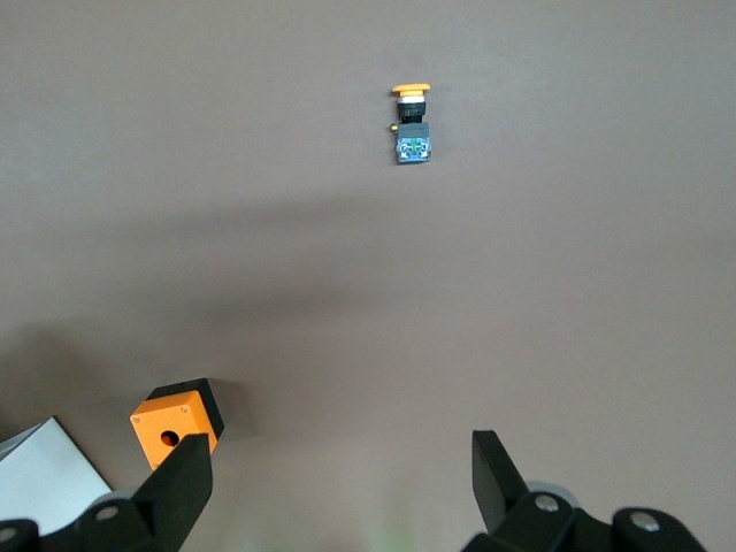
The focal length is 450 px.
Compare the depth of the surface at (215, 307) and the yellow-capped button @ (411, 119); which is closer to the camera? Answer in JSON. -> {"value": "yellow-capped button @ (411, 119)"}
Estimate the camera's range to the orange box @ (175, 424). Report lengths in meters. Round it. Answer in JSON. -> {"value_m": 0.51}
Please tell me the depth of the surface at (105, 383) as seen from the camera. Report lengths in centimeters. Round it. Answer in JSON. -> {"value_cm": 56}
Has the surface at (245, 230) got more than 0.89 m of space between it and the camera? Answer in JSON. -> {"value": false}
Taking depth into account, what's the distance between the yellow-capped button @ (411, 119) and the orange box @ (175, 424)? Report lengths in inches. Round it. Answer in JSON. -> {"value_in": 17}
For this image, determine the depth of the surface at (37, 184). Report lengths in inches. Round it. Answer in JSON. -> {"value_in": 19}
